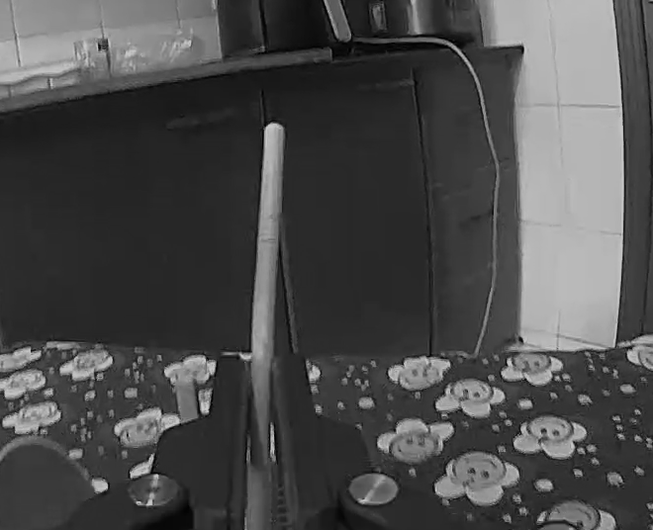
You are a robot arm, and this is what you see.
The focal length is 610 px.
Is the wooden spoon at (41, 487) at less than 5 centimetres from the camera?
No.
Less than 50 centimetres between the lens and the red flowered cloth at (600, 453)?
Yes.
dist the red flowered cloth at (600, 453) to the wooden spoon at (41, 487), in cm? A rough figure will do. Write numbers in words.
Twenty-seven centimetres.
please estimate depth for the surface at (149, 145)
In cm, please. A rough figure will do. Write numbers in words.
Seventy-seven centimetres.
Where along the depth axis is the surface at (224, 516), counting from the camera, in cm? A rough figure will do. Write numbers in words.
Eight centimetres.
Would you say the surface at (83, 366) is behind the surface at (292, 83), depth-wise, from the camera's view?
No.
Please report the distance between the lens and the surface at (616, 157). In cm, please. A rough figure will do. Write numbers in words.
One hundred twenty-seven centimetres.
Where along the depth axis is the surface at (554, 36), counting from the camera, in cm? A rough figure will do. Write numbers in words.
One hundred twenty-eight centimetres.
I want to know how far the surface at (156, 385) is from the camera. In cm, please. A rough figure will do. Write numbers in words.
Forty centimetres.
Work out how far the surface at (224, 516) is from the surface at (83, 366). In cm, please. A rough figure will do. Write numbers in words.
Forty centimetres.
